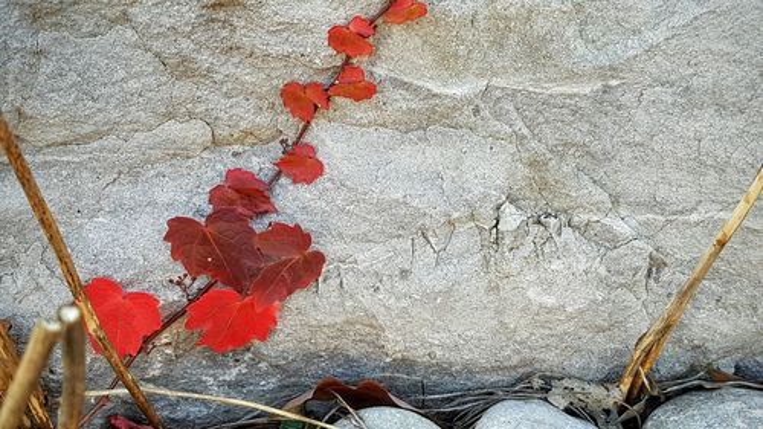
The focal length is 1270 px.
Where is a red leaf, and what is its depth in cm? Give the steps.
Location: (215, 246)
Endpoints: (168, 229), (261, 263)
Span in pixels = sqrt((261 - 168)**2 + (263 - 229)**2) = 99 px
Actual span ~ 5.3 cm
Depth = focal length * actual span / span in pixels = 1270 * 5.3 / 99 = 68.0 cm
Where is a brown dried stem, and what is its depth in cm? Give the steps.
Location: (220, 400)
Endpoints: (86, 394), (336, 428)
Span in pixels = sqrt((336 - 86)**2 + (428 - 394)**2) = 252 px
Actual span ~ 13.3 cm
Depth = focal length * actual span / span in pixels = 1270 * 13.3 / 252 = 67.0 cm
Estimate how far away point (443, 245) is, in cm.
71.7
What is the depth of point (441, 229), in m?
0.72
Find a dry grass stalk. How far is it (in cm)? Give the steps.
Location: (72, 368)
Endpoints: (72, 428), (74, 306)
Span in pixels = sqrt((74 - 72)**2 + (428 - 306)**2) = 122 px
Actual span ~ 4.7 cm
Depth = focal length * actual span / span in pixels = 1270 * 4.7 / 122 = 48.9 cm
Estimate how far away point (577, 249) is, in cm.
72.1
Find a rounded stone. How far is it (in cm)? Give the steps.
Location: (388, 419)
Endpoints: (336, 423), (438, 428)
Span in pixels = sqrt((438 - 336)**2 + (428 - 423)**2) = 102 px
Actual span ~ 5.5 cm
Depth = focal length * actual span / span in pixels = 1270 * 5.5 / 102 = 68.5 cm
